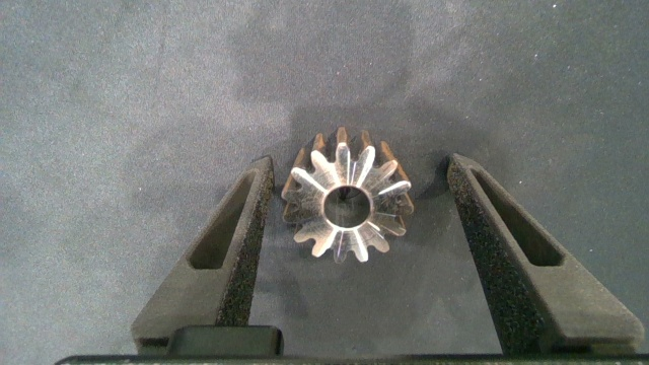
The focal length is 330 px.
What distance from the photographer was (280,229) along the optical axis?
0.447 ft

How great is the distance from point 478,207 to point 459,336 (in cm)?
8.9

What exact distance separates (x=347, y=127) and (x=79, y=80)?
0.320 feet

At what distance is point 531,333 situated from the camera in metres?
0.071

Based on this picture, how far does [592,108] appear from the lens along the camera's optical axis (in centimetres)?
11.4

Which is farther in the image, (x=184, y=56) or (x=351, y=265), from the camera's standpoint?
(x=351, y=265)

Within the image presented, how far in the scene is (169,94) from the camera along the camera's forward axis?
0.118m

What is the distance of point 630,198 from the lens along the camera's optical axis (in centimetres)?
12.6

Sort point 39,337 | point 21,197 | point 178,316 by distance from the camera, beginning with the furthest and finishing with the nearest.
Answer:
point 39,337, point 21,197, point 178,316

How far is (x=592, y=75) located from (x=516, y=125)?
28 millimetres

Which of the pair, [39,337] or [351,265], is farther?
[39,337]

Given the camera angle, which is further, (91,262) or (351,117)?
(91,262)

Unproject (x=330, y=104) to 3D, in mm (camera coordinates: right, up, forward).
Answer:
(0, 28, 117)

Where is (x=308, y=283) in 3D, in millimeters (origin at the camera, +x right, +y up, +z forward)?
(-9, -45, 146)

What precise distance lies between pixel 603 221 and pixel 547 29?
80 mm

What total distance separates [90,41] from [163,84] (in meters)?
0.027

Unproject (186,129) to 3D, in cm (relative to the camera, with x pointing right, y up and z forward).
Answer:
(-5.3, 2.0, 12.2)

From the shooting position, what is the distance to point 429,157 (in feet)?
0.402

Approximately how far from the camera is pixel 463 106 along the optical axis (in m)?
0.116

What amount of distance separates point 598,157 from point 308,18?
0.116 meters

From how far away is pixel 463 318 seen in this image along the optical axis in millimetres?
151

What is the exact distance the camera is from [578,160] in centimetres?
12.1

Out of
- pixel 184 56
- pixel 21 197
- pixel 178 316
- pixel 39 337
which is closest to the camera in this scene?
pixel 178 316
